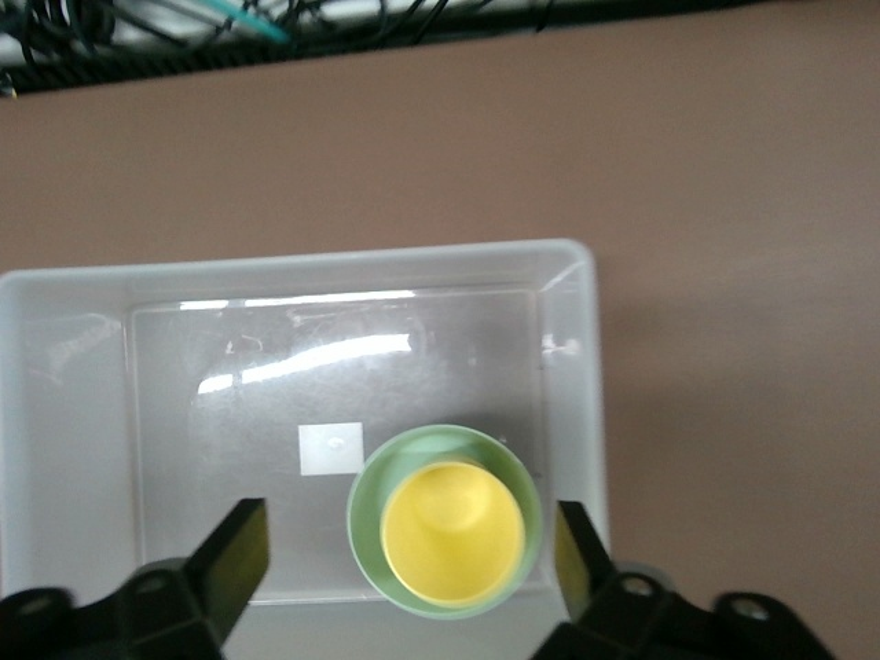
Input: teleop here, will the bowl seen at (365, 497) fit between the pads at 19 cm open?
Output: Yep
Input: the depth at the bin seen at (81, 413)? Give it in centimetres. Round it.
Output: 34 cm or so.
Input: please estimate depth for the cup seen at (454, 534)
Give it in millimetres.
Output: About 321 mm from the camera.
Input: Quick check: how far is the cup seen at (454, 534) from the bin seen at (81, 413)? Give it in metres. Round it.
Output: Best guess: 0.25 m.
